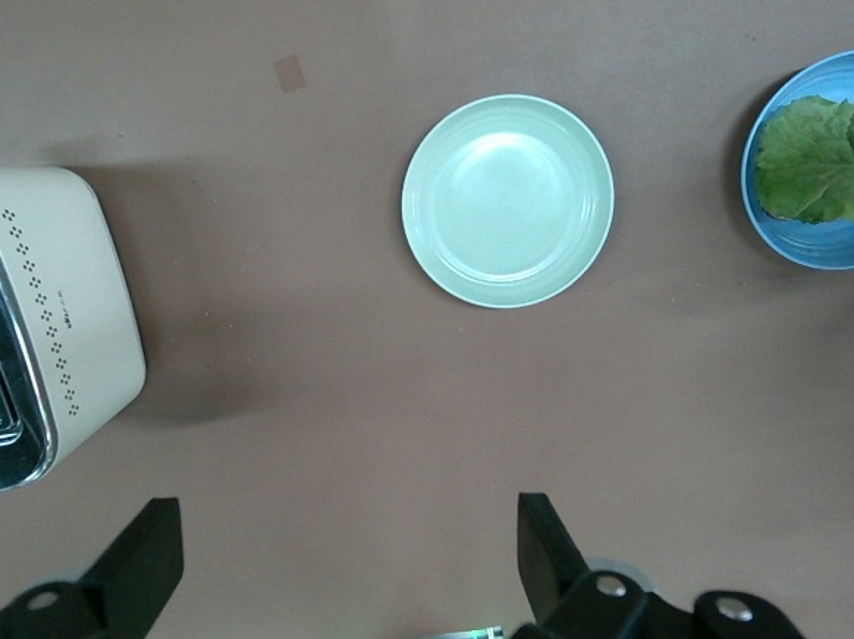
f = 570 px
How far forward is the toaster at (30,352), measured from the fingertips along where the gripper points? A rough figure will do. Answer in a sentence.
Answer:
Along where the gripper points, the separation between its tips and the toaster at (30,352) is 249 mm.
The toaster at (30,352) sits on which side of the fingers, left or right? Answer in a sentence.
Answer:
Relative to my fingers, the toaster at (30,352) is on my left.
